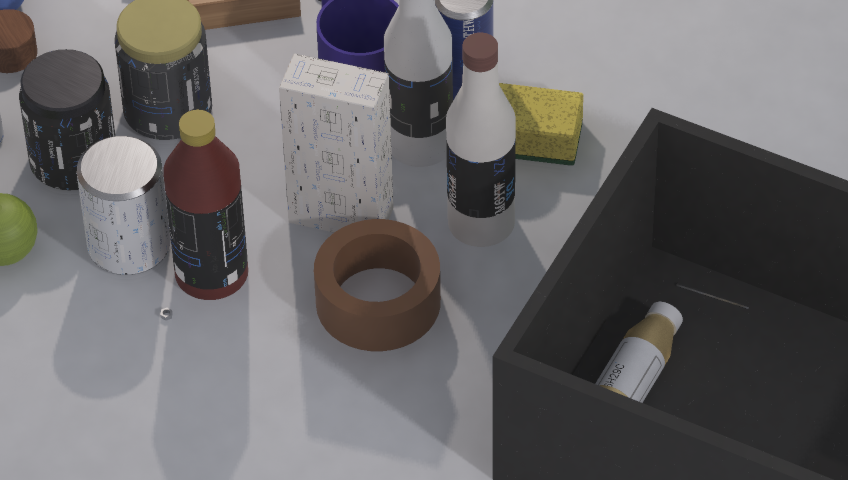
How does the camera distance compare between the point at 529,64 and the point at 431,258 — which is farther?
the point at 529,64

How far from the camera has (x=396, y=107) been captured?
10.339 ft

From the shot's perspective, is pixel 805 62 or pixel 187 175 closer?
pixel 187 175

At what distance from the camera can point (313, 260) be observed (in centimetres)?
313.5

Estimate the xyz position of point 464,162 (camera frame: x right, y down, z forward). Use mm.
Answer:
(35, -67, 3059)

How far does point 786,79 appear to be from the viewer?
326.3cm

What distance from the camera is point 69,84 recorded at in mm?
3123

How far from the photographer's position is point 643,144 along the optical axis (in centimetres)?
299.0

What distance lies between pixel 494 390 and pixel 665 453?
15.3 centimetres

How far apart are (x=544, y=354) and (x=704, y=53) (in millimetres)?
464

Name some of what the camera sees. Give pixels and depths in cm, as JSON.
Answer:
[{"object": "jar", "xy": [63, 113], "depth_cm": 310.8}, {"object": "bottle", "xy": [205, 211], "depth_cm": 301.5}]

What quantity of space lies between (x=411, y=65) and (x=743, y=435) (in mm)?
436

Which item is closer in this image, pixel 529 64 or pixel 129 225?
pixel 129 225

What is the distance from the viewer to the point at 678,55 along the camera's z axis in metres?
3.28

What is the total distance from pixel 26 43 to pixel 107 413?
16.35 inches

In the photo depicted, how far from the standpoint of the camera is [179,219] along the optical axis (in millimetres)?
3034

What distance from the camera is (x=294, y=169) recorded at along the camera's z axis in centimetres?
310.2

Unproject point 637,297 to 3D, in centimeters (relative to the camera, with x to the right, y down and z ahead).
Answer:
(18.7, 5.0, 309.9)
